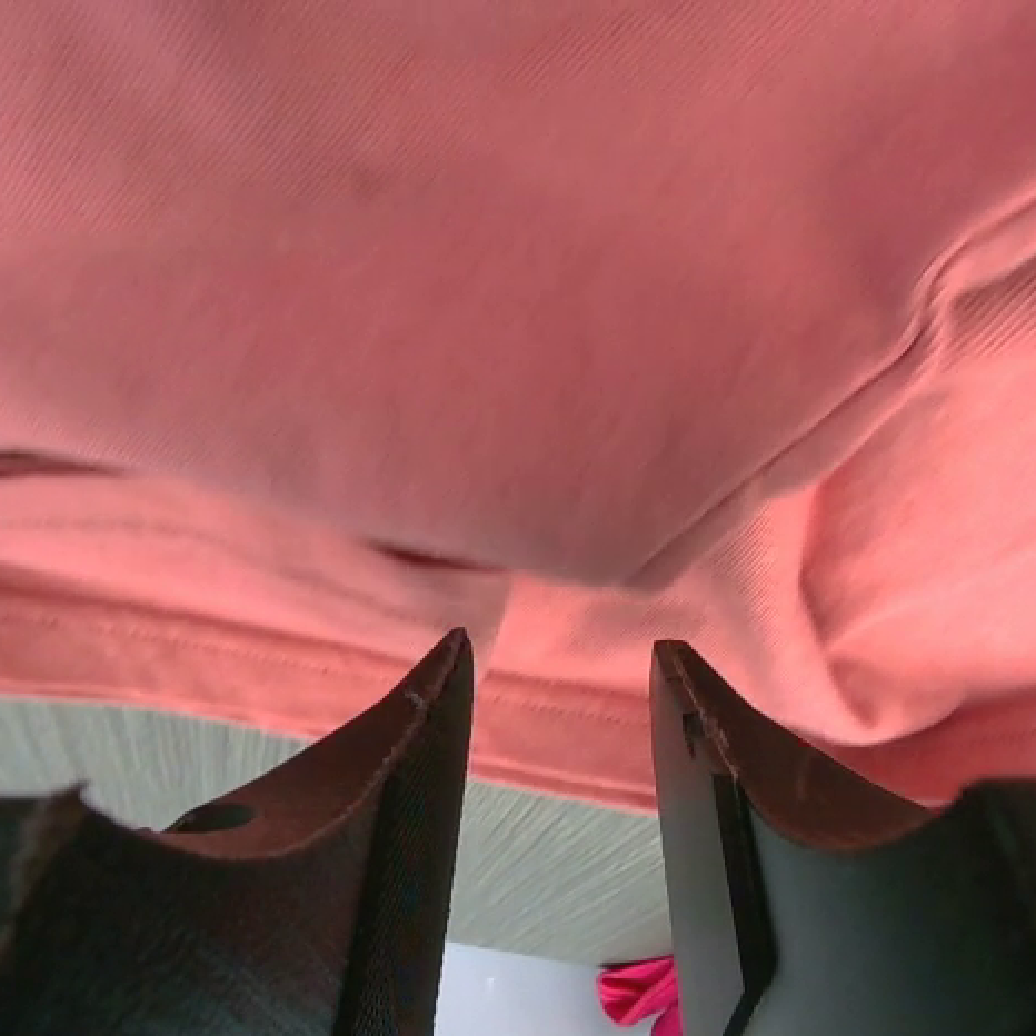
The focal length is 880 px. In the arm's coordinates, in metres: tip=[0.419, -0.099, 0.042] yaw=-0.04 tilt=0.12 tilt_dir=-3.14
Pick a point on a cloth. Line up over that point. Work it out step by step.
Cloth: pixel (636, 990)
Where the gripper would land: (582, 539)
Offset right in the picture ~ 0.028 m
Offset up in the picture ~ -0.351 m
Picture right, in the arm's axes = (cos(yaw), sin(yaw)) = (cos(-0.04), sin(-0.04)) = (0.999, -0.040)
Picture up, in the arm's axes = (-sin(yaw), cos(yaw)) = (0.040, 0.999)
Move = offset right * picture right + offset up * picture up = 0.028 * (0.999, -0.040) + (-0.351) * (0.040, 0.999) = (0.014, -0.352) m
Target = tip + move = (0.419, -0.099) + (0.014, -0.352) = (0.433, -0.451) m
Distance to move = sqrt(0.014**2 + (-0.352)**2) = 0.352 m
Already lined up (within 0.02 m)? 0.352 >= 0.02, so no
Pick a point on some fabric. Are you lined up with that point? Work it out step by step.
Fabric: pixel (839, 343)
Where the gripper would land: (582, 539)
Offset right in the picture ~ 0.028 m
Offset up in the picture ~ 0.073 m
Picture right, in the arm's axes = (cos(yaw), sin(yaw)) = (cos(-0.04), sin(-0.04)) = (0.999, -0.040)
Picture up, in the arm's axes = (-sin(yaw), cos(yaw)) = (0.040, 0.999)
Move = offset right * picture right + offset up * picture up = 0.028 * (0.999, -0.040) + 0.073 * (0.040, 0.999) = (0.031, 0.072) m
Target = tip + move = (0.419, -0.099) + (0.031, 0.072) = (0.450, -0.027) m
Distance to move = sqrt(0.031**2 + 0.072**2) = 0.078 m
Lined up (within 0.02 m)? 0.078 >= 0.02, so no
